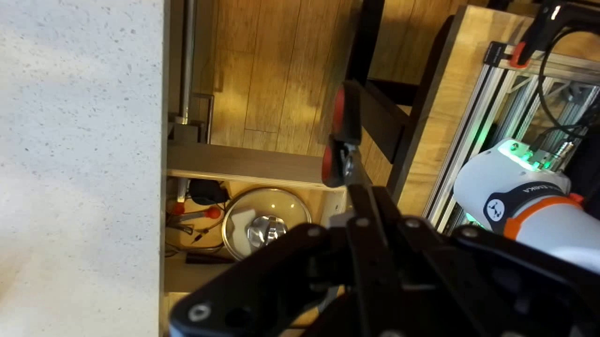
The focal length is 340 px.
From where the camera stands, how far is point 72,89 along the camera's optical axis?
0.370 m

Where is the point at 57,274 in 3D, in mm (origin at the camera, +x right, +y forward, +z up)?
(-344, 484, -148)

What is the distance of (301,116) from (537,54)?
0.898 meters

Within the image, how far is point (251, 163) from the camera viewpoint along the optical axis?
0.581m

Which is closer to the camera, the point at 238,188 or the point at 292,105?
the point at 238,188

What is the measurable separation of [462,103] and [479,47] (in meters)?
0.100

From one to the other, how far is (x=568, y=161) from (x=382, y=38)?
0.817 metres

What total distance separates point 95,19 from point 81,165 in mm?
171

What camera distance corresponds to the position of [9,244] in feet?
1.477

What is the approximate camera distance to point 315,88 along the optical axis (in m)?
1.323

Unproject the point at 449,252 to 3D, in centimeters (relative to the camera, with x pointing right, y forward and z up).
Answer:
(4.3, 10.2, -2.5)

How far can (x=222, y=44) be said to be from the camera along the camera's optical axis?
1208mm

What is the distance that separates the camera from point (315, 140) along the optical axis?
142.5 cm

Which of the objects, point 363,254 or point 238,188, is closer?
point 363,254

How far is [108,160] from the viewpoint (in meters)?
0.413

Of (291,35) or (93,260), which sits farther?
(291,35)

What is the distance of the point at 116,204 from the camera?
444 mm

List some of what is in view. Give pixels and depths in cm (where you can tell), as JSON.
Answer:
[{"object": "glass lid", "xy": [295, 211]}, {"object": "handles", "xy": [348, 115], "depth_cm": 19.1}]
